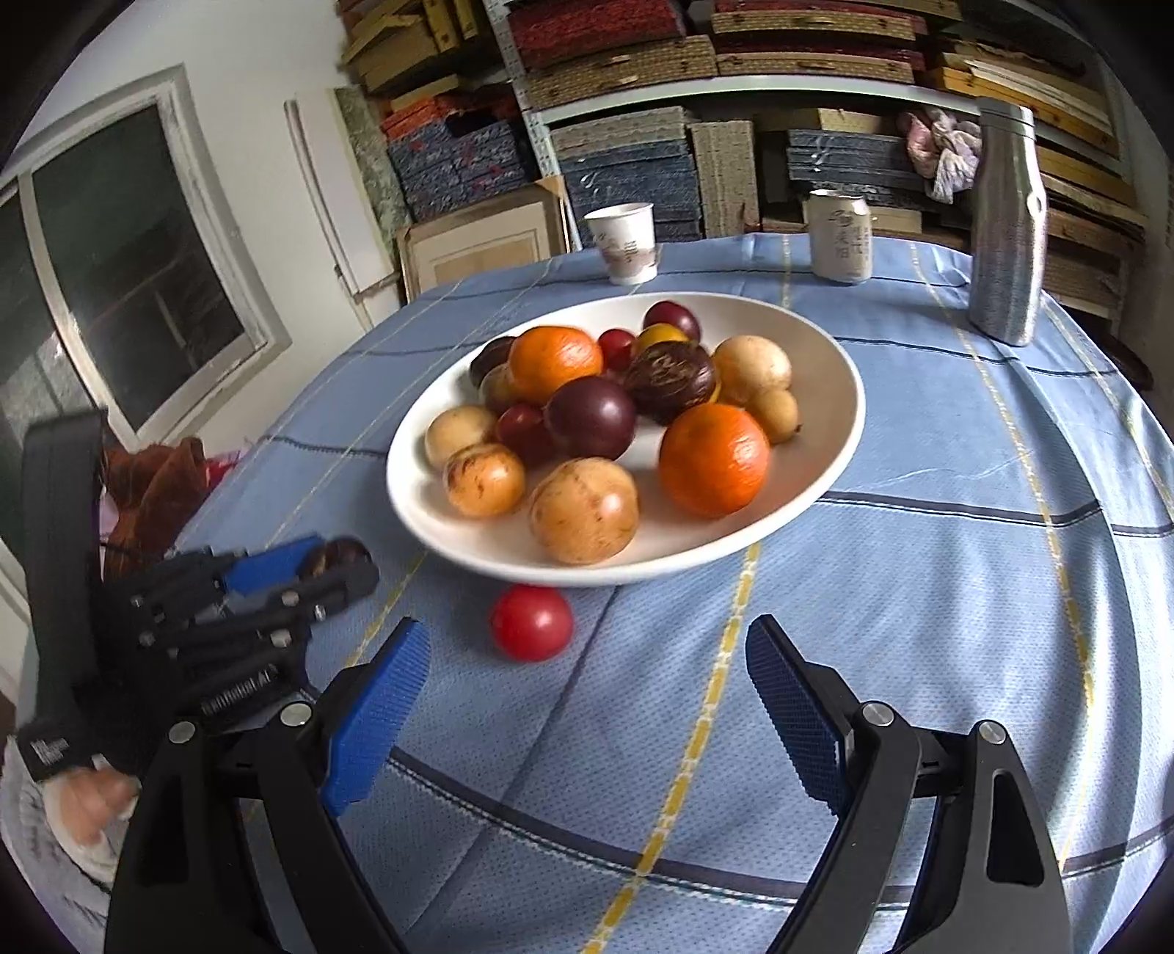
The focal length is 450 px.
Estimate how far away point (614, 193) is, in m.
1.108
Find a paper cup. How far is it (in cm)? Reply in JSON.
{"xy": [621, 230], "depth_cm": 40.1}
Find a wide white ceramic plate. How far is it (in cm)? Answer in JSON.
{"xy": [670, 541], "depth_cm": 17.8}
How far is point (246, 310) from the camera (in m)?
1.006
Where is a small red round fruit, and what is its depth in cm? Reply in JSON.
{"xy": [532, 621], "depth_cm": 15.1}
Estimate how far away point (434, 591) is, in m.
0.206
